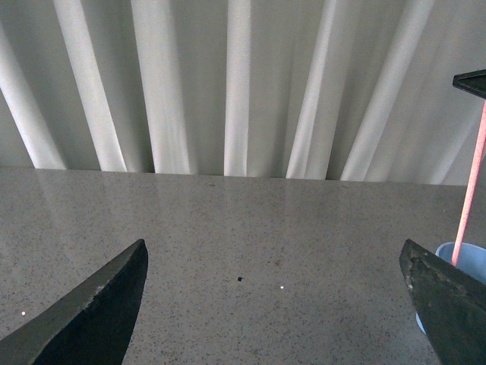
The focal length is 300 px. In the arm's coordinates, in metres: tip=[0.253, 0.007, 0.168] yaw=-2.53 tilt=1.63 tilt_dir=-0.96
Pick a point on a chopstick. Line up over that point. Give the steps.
Chopstick: pixel (471, 191)
Spot straight below the gripper: below the image
Error right in the image ≈ 0.211 m
Error up in the image ≈ 0.172 m
Image right, in the arm's axes = (cos(yaw), sin(yaw)) = (cos(-2.53), sin(-2.53)) = (-0.819, -0.574)
Image up, in the arm's axes = (-sin(yaw), cos(yaw)) = (0.574, -0.819)
Move = error right × image right + error up × image up = 0.211 × (-0.819, -0.574) + 0.172 × (0.574, -0.819) = (-0.074, -0.262) m
New position = tip + move = (0.253, 0.007) + (-0.074, -0.262) = (0.179, -0.255) m
Distance to move = √((-0.074)² + (-0.262)²) = 0.272 m
Lined up to begin with (within 0.02 m)? 0.272 ≥ 0.02, so no
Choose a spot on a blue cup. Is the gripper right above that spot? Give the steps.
Blue cup: pixel (472, 262)
Spot straight below the gripper: below the image
Error right in the image ≈ 0.261 m
Error up in the image ≈ 0.188 m
Image right, in the arm's axes = (cos(yaw), sin(yaw)) = (cos(-2.53), sin(-2.53)) = (-0.819, -0.574)
Image up, in the arm's axes = (-sin(yaw), cos(yaw)) = (0.574, -0.819)
Move = error right × image right + error up × image up = 0.261 × (-0.819, -0.574) + 0.188 × (0.574, -0.819) = (-0.106, -0.304) m
New position = tip + move = (0.253, 0.007) + (-0.106, -0.304) = (0.147, -0.297) m
Distance to move = √((-0.106)² + (-0.304)²) = 0.322 m
Lined up (within 0.02 m)? 0.322 ≥ 0.02, so no
